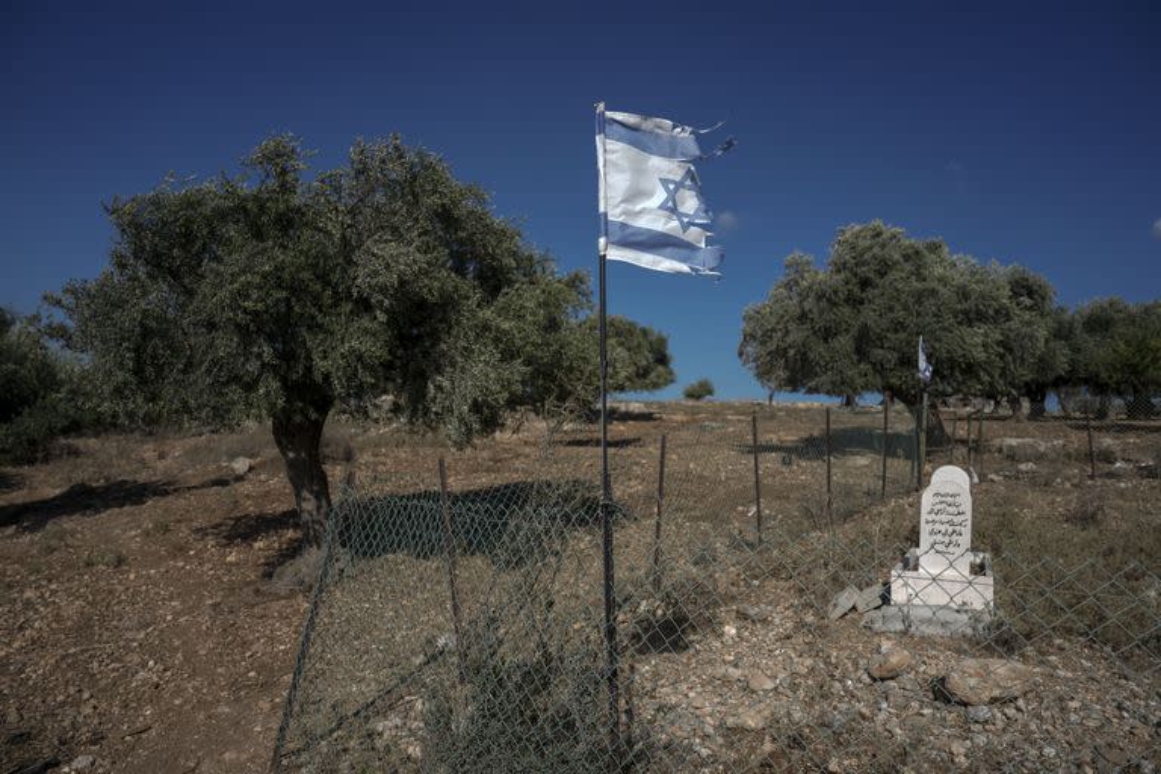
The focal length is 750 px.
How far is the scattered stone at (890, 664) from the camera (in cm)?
553.9
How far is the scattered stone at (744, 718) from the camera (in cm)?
492.8
